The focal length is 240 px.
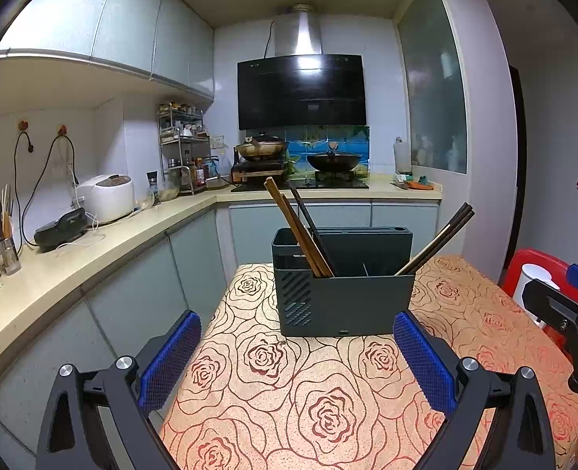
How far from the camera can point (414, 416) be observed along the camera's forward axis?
199 mm

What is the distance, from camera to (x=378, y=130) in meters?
1.509

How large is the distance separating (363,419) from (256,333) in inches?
9.08

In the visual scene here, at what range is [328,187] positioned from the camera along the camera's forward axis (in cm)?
121.3

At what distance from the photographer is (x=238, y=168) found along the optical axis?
132.4 cm

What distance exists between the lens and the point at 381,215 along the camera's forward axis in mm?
1154

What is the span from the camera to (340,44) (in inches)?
51.82

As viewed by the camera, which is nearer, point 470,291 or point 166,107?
point 470,291

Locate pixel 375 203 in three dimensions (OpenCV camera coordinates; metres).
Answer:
(0.430, -0.162, 1.139)

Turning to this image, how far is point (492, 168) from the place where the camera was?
73.4 centimetres

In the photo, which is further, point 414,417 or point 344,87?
point 344,87

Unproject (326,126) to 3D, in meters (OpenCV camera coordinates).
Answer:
(0.257, -0.765, 1.552)

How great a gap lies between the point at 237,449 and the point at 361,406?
0.158m

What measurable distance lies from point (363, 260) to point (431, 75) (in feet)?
4.296

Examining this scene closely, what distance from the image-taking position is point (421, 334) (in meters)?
0.078

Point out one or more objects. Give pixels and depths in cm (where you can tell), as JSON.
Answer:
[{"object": "stove", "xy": [304, 182]}, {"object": "rice cooker", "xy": [108, 196], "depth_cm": 80.4}, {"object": "dark grey utensil holder", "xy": [346, 295], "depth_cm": 33.5}, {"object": "rose-patterned table", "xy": [296, 397], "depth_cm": 25.9}, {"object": "kitchen counter", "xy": [100, 245], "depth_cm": 56.9}]

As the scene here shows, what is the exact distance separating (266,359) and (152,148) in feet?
4.455

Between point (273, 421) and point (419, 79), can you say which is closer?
point (273, 421)
